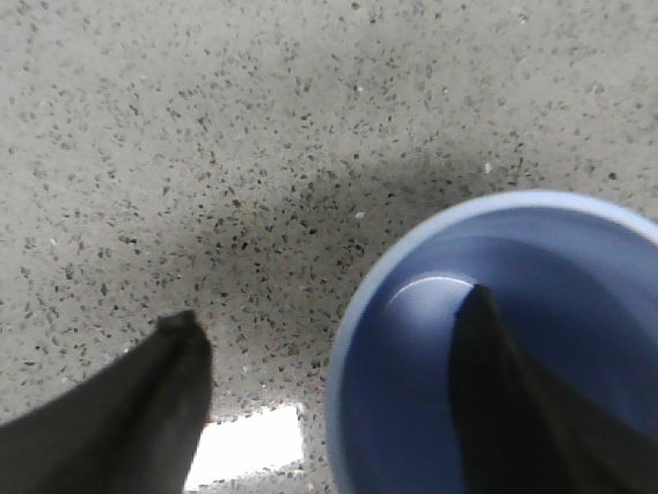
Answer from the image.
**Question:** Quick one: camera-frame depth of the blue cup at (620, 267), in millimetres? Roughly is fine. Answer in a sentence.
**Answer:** The distance from the camera to the blue cup at (620, 267) is 119mm.

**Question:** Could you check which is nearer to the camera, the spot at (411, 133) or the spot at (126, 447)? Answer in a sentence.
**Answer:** From the camera's viewpoint, the closer of the spot at (411, 133) and the spot at (126, 447) is the spot at (126, 447).

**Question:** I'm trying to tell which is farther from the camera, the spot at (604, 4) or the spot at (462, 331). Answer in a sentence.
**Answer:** Of the pair the spot at (604, 4) and the spot at (462, 331), the one farther out is the spot at (604, 4).

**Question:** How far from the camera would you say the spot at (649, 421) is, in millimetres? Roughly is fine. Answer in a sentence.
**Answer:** In camera coordinates, the spot at (649, 421) has a depth of 126mm.

